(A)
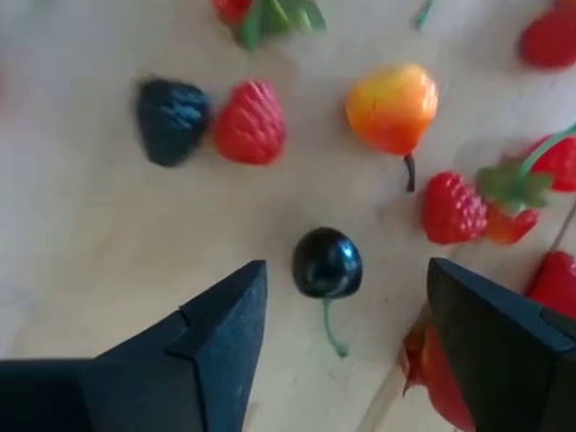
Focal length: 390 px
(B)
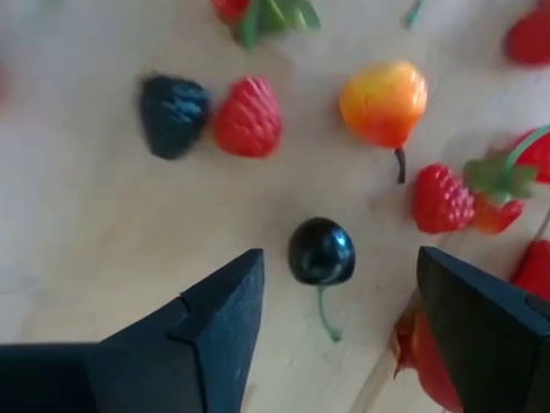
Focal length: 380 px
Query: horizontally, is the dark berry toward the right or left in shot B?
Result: Left
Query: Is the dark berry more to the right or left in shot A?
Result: Left
